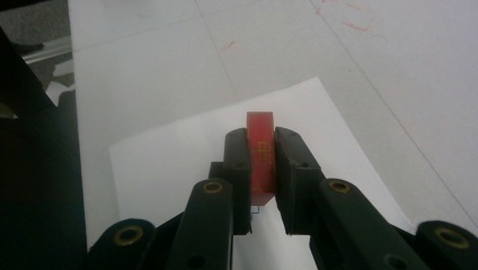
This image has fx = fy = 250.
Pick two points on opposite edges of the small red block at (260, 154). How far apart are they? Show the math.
Actual size ≈ 4.0 cm
Edge pixels: (260, 111), (262, 204)
Size in the image = √((262 - 260)² + (204 - 111)²) = 93 px
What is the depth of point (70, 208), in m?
0.144
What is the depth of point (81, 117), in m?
0.165
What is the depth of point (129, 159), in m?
0.150
